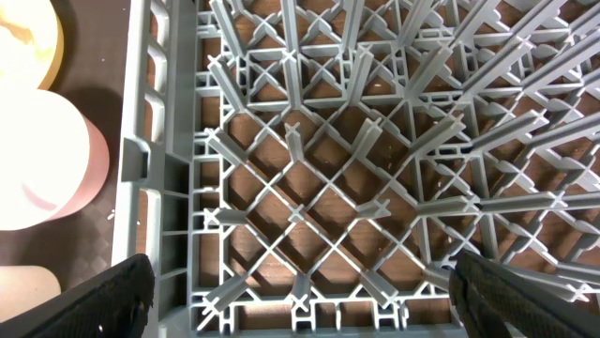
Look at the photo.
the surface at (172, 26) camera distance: 0.259 m.
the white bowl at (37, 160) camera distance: 0.294 m.
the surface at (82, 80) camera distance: 0.315 m.
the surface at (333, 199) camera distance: 0.278 m.
